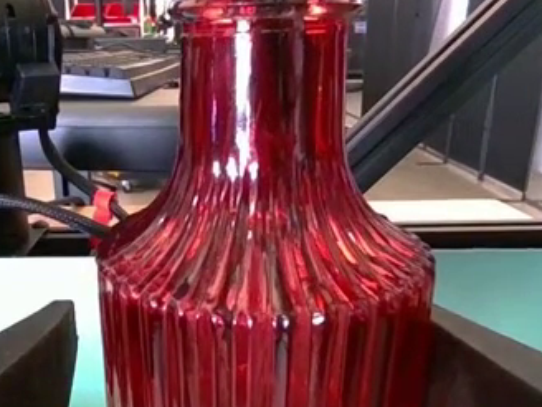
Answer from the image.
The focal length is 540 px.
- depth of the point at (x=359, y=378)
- approx. 8.2 centimetres
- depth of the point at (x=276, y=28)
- approx. 7.9 centimetres
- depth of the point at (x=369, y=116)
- approx. 24.9 centimetres
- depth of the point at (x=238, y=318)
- approx. 7.5 centimetres
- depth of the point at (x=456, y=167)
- approx. 407.1 centimetres
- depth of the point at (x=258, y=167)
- approx. 8.3 centimetres
